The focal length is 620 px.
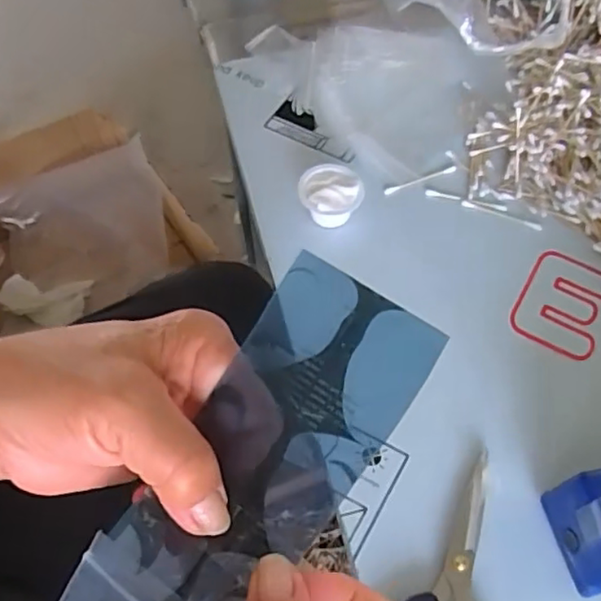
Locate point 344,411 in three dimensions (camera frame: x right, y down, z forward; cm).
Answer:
(1.5, 3.8, 20.5)

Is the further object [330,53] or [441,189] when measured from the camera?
[330,53]

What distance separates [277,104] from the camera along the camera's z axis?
62.1 centimetres

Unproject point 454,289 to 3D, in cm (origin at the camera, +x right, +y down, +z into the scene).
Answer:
(12.7, -0.8, 50.5)

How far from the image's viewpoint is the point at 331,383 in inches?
8.19

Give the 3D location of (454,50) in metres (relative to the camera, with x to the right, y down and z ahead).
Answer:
(0.155, -0.247, 0.638)

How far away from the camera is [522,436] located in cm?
45.2

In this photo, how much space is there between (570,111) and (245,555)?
0.510 metres

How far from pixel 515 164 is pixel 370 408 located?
1.400 ft

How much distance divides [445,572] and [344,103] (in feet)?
1.424

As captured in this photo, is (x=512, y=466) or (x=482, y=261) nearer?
(x=512, y=466)

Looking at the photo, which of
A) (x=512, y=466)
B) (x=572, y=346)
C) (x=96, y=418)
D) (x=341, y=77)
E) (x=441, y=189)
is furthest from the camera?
(x=341, y=77)

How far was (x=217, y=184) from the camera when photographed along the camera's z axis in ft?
3.826

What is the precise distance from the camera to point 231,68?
0.650 meters

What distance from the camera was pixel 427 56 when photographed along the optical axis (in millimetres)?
638

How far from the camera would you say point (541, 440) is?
17.68 inches

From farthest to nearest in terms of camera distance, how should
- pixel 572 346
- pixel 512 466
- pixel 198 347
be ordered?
pixel 572 346
pixel 512 466
pixel 198 347

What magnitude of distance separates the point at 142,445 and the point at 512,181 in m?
0.465

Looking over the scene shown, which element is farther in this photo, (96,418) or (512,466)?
(512,466)

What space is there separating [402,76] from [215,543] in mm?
531

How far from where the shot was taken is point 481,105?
0.609 metres

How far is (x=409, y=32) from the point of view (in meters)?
0.652
